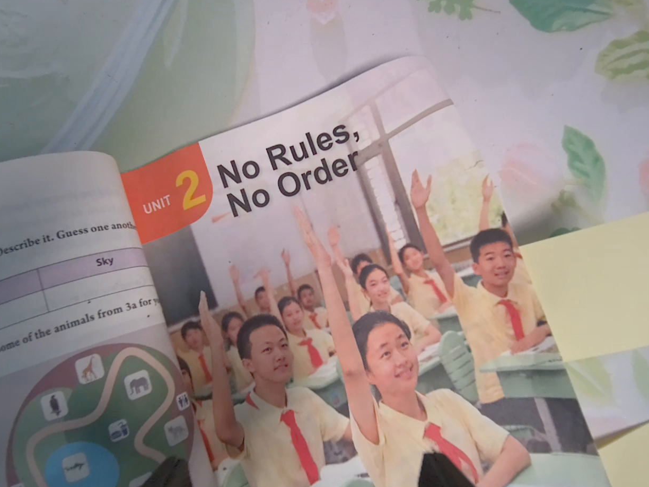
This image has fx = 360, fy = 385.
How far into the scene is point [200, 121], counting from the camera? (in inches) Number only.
7.0
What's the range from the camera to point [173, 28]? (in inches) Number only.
7.2
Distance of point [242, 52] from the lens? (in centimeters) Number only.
18.2
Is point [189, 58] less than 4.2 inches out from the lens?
No
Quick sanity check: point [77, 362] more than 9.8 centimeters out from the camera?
Yes
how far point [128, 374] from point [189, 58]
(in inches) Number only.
5.7
